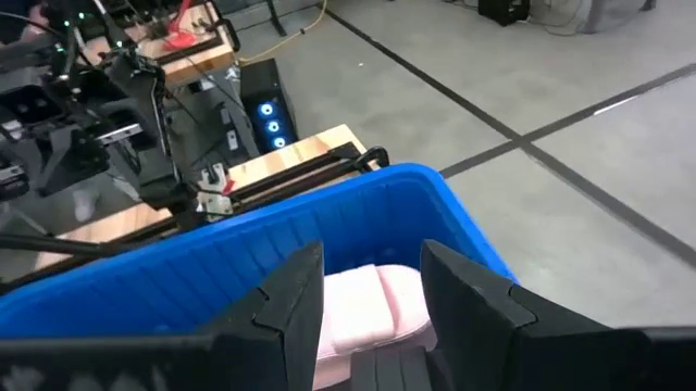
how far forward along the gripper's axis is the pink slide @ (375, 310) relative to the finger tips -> 23.4 centimetres
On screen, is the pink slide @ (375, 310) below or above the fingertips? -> below
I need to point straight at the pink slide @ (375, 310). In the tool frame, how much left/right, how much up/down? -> 2.3 centimetres to the right / 21.1 centimetres down
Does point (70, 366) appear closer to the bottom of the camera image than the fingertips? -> yes
